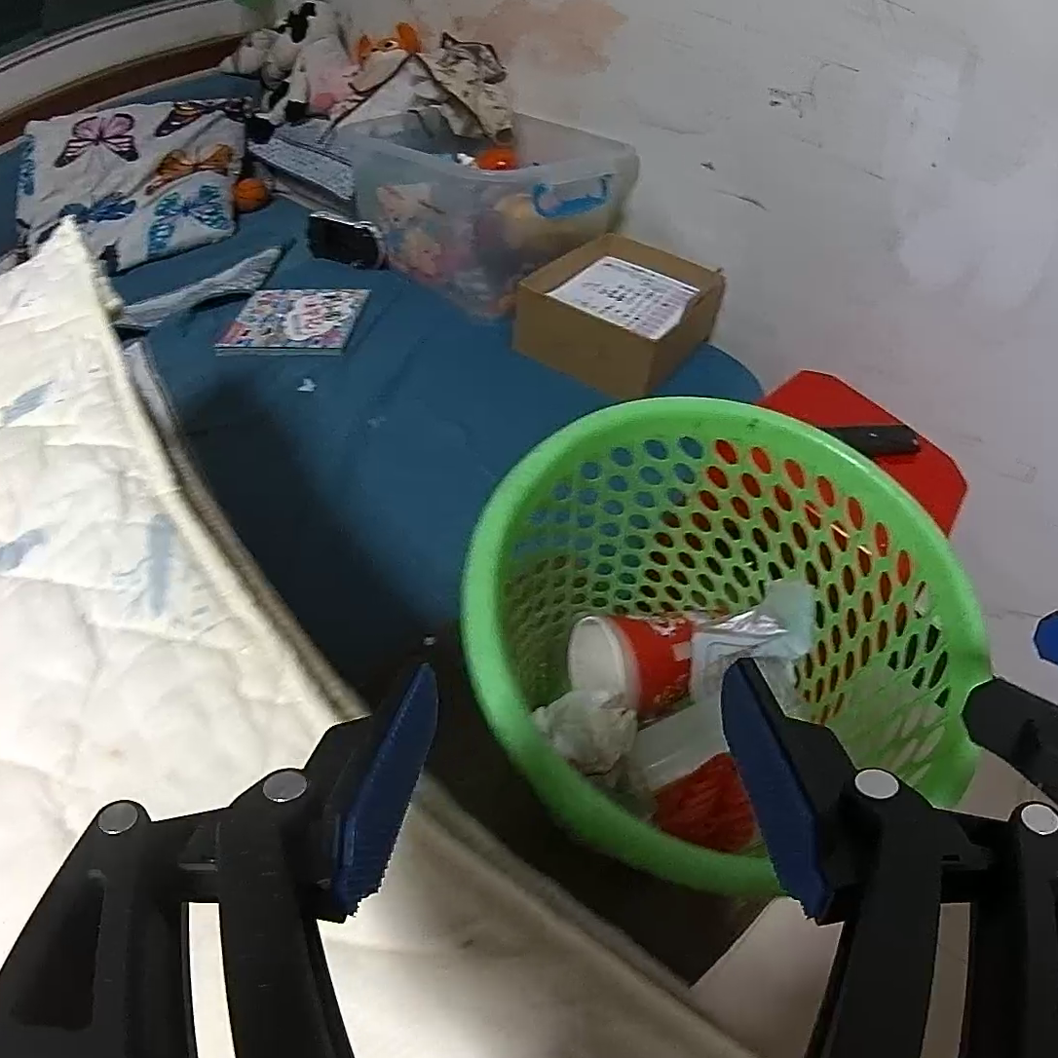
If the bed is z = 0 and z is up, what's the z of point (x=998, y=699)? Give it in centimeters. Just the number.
7.3
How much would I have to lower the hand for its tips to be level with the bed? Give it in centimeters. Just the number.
5.5
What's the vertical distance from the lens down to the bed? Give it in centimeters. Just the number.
17.6
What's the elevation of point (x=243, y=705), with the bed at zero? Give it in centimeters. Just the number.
0.0
